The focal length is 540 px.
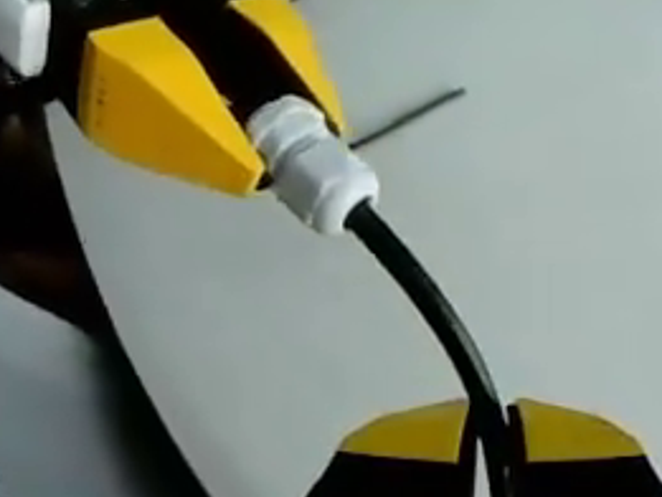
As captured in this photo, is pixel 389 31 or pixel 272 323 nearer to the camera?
pixel 272 323

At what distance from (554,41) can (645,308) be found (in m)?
0.349

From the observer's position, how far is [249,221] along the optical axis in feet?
1.271

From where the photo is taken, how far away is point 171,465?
30.3 cm

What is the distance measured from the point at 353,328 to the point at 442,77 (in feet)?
0.922

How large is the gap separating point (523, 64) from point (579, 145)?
13.1 cm

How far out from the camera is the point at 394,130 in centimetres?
43.7

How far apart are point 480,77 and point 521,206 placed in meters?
0.175

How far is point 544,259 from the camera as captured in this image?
0.334 meters

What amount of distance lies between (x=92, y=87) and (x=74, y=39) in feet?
0.040

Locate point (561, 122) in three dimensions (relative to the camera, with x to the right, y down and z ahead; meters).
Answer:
(0.199, -0.107, 0.425)

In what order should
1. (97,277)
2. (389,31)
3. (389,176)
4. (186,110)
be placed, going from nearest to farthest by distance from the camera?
(186,110) < (97,277) < (389,176) < (389,31)

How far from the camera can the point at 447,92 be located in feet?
1.531

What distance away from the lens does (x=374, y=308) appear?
32.9 centimetres

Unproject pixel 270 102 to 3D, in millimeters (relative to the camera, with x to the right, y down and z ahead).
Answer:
(-15, -34, 125)

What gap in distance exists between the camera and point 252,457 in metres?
0.277

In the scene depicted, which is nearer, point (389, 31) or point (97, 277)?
point (97, 277)

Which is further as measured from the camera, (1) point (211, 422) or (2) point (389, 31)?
(2) point (389, 31)

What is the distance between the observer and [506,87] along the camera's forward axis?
1.522 feet

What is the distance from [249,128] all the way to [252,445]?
0.215 m

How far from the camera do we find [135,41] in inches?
4.26

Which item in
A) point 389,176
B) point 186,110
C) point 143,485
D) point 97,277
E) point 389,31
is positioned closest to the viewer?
point 186,110

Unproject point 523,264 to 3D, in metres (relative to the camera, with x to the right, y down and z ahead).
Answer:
(0.124, 0.013, 0.335)
